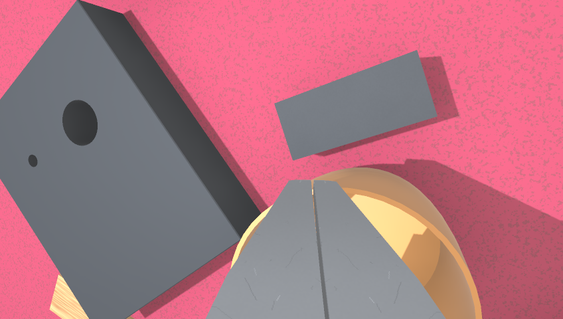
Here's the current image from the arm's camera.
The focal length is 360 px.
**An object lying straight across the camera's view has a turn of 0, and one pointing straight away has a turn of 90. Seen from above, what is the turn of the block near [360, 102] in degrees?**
around 19 deg

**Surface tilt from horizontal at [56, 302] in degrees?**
around 0 deg

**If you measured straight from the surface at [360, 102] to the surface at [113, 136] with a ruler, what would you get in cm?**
around 14.1 centimetres

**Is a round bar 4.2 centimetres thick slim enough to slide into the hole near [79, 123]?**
no

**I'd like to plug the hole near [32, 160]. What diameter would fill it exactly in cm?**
around 0.8 centimetres

